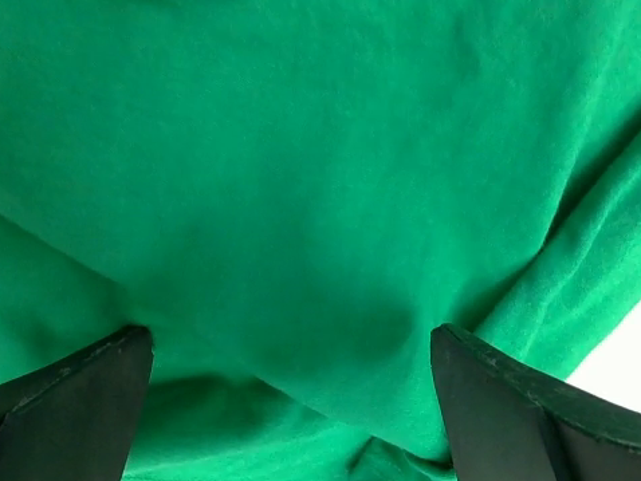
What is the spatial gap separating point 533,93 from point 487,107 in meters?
0.011

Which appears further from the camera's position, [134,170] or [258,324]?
[258,324]

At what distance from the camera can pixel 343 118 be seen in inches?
4.72

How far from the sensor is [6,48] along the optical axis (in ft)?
0.311

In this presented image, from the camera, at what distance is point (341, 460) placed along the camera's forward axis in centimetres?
21.7

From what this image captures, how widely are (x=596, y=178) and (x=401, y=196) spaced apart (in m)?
0.065

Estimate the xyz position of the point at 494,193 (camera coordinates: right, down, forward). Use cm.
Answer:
(4.7, -1.3, 14.5)

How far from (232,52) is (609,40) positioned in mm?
89

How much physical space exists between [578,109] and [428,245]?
5.1 cm

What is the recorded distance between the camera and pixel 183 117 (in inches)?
4.26

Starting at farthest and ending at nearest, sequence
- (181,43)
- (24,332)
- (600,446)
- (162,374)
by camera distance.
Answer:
1. (162,374)
2. (24,332)
3. (181,43)
4. (600,446)

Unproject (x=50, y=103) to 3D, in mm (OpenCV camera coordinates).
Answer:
(-52, -26, 101)

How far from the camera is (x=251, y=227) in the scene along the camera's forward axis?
0.425 feet

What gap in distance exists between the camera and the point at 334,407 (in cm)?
16.6

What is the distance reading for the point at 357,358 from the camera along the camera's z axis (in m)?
0.163

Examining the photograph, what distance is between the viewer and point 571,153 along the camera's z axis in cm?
14.1

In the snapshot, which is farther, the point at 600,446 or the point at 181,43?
the point at 181,43

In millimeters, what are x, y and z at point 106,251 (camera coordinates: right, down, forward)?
(-49, 2, 118)

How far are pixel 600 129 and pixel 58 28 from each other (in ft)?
0.443

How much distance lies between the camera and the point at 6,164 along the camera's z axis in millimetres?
104

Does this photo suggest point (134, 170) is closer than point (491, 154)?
Yes

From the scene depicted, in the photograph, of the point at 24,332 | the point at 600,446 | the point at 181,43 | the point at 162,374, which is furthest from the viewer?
the point at 162,374

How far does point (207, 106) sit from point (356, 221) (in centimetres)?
4.9
